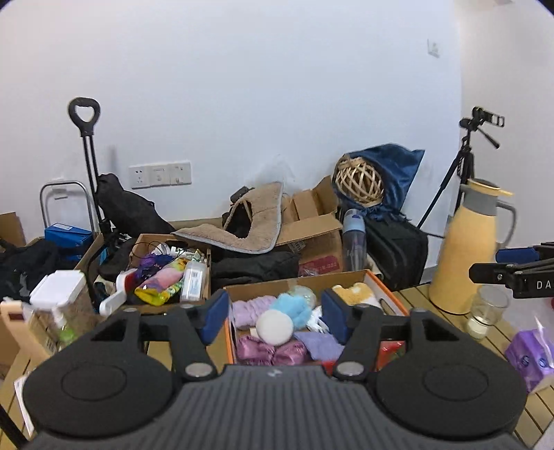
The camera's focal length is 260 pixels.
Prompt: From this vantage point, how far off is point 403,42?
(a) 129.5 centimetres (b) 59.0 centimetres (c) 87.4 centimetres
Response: c

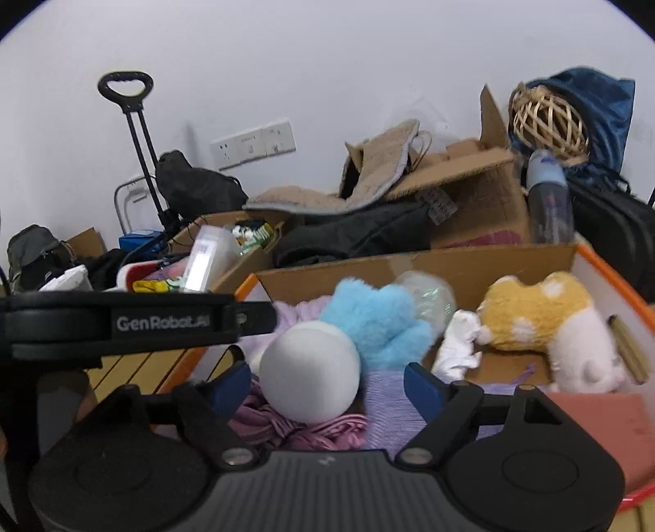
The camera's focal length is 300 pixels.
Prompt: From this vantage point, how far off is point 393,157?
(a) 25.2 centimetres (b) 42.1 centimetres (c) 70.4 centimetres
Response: b

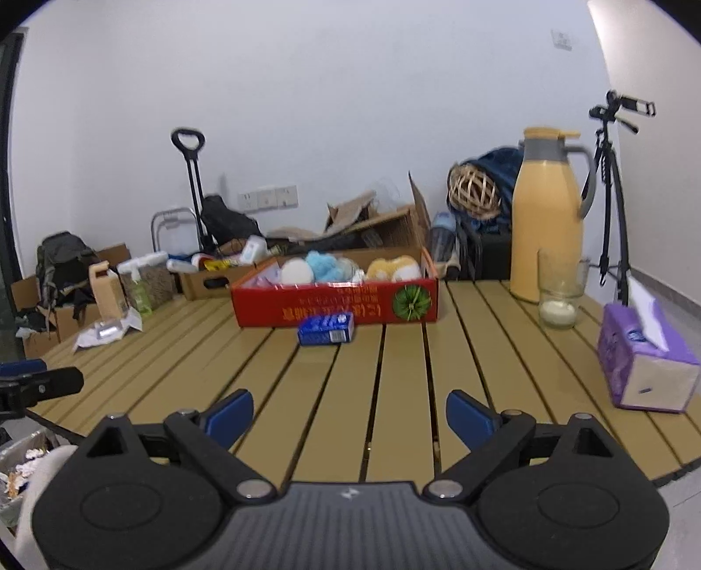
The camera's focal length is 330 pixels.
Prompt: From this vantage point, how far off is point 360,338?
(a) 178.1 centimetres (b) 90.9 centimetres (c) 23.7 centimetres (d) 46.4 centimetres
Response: d

